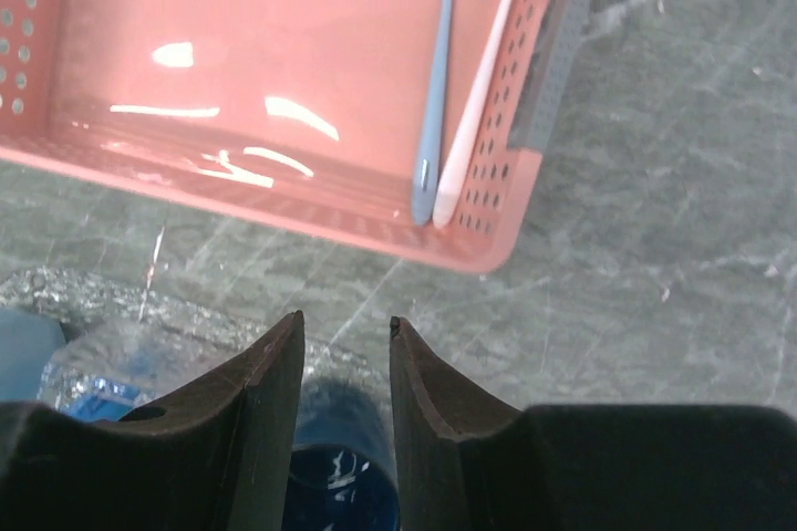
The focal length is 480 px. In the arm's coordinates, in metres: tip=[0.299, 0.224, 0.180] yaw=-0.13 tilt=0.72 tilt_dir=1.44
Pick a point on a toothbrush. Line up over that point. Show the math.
Toothbrush: pixel (463, 143)
Spot straight below the gripper: (356, 252)
Offset right in the image ≈ 0.067 m
Offset up in the image ≈ 0.069 m
Image right, in the arm's axes = (cos(yaw), sin(yaw)) = (cos(-0.13), sin(-0.13)) = (0.992, -0.130)
Image up, in the arm's axes = (-sin(yaw), cos(yaw)) = (0.130, 0.992)
Move = offset right * image right + offset up * image up = 0.067 * (0.992, -0.130) + 0.069 * (0.130, 0.992) = (0.075, 0.060) m
Target = tip + move = (0.299, 0.224) + (0.075, 0.060) = (0.374, 0.284) m
Length of the move = sqrt(0.075^2 + 0.060^2) = 0.096 m
Already lined up (within 0.02 m)? 0.096 >= 0.02, so no
